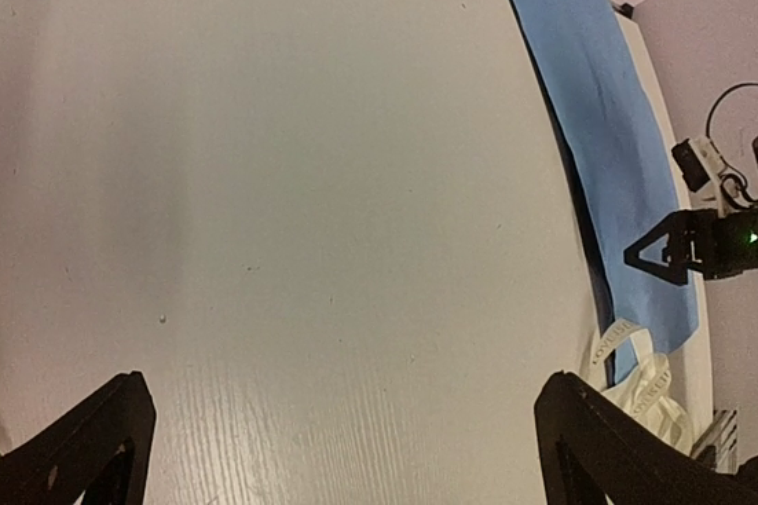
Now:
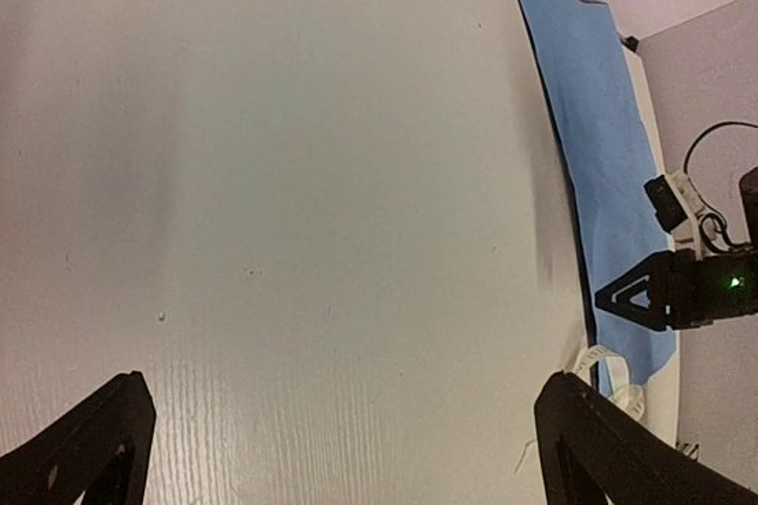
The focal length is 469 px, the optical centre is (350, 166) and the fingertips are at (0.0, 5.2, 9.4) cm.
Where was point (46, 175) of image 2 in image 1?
[45, 190]
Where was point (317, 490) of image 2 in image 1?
[334, 483]
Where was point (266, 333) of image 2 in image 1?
[269, 328]
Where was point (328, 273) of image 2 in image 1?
[328, 263]
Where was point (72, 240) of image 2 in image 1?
[73, 250]
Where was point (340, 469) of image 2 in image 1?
[357, 461]
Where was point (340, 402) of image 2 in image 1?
[351, 392]
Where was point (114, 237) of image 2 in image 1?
[115, 245]
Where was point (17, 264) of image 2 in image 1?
[22, 278]
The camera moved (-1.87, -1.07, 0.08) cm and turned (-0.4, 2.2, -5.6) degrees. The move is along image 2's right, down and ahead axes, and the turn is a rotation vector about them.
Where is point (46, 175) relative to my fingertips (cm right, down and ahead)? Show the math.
In image 1: (45, 190)
Lens distortion: too large to triangulate
Depth ~ 22.4 cm
Right of the camera ~ -17.0 cm
Down from the camera ~ 0.5 cm
Offset = (right, down, depth) - fingertips = (-17.0, 0.5, 22.4) - (0.0, 5.2, 9.4) = (-17.0, -4.7, 13.0) cm
Is that point where the fingertips would close? no
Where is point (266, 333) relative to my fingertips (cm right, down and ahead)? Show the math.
In image 1: (269, 328)
Lens distortion: small
With the camera's turn undone = (269, 328) rotated by (0.4, -2.2, 5.6) degrees = (235, 316)
Disparity in x = 235 - 266 = -31 px
Pixels from centre = 235 - 350 = -115 px
Depth = (focal length * move right - pixels from centre * move ahead) / disparity = (469 * (-1.87) - (-115) * 0.08) / (-31) = (-877.03 - (-9.2)) / (-31) = -867.83 / (-31) = 28.0 cm
Right of the camera ~ -5.3 cm
Down from the camera ~ 10.6 cm
Offset = (right, down, depth) - fingertips = (-5.3, 10.6, 28.0) - (0.0, 5.2, 9.4) = (-5.3, 5.4, 18.6) cm
Is that point where the fingertips would close? no
